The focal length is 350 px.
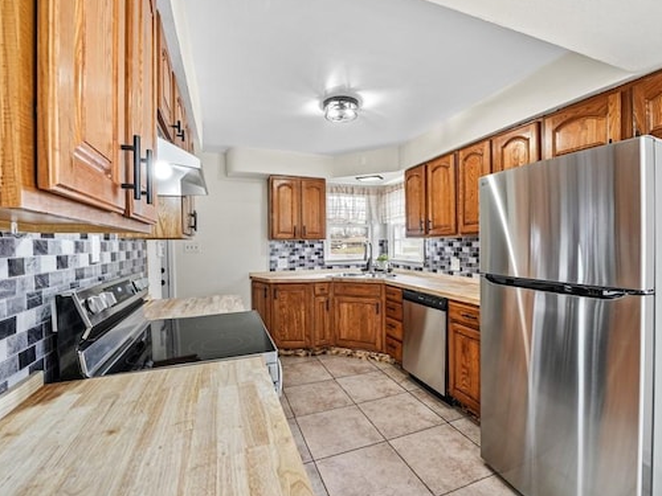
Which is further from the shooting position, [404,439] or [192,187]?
[404,439]

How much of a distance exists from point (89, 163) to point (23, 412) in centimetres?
78

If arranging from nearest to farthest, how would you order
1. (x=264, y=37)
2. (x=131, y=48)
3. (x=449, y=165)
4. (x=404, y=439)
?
(x=131, y=48), (x=264, y=37), (x=404, y=439), (x=449, y=165)

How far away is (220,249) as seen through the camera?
168 inches

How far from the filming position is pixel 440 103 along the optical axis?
104 inches

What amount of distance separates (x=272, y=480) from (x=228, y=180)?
3.99 metres

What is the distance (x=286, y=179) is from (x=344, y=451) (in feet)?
9.76

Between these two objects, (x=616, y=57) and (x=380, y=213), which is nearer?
(x=616, y=57)

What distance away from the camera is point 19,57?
0.43 metres

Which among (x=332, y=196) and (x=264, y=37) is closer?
(x=264, y=37)

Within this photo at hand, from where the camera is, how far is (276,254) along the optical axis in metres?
4.47

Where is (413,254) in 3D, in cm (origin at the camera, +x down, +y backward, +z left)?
(8, -433, -105)

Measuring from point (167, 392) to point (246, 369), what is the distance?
244 millimetres

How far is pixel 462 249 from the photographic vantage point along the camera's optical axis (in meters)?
3.40

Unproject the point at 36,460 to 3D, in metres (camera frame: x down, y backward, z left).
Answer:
(0.42, -0.74, 0.57)

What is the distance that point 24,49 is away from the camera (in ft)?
1.44

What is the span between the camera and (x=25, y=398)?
1015 mm

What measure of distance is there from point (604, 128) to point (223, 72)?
2.24 m

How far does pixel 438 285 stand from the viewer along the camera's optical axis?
316 centimetres

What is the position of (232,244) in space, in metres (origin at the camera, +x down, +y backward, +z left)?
(-0.05, -4.30, 1.16)

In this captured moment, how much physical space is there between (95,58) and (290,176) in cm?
365

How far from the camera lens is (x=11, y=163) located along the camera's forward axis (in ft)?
1.41

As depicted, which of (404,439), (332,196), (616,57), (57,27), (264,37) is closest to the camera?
(57,27)
